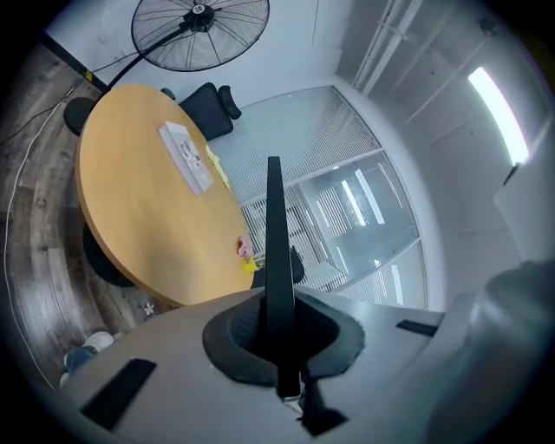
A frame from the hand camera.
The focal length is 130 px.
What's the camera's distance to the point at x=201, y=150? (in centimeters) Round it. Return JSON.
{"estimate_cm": 62}
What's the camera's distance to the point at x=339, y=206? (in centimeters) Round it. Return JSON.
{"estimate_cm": 114}
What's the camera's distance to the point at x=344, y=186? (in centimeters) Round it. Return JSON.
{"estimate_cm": 115}
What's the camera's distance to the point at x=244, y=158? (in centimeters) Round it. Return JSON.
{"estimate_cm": 116}
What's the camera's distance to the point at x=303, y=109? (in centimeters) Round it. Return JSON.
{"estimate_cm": 118}
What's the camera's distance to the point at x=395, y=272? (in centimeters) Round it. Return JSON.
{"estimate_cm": 107}
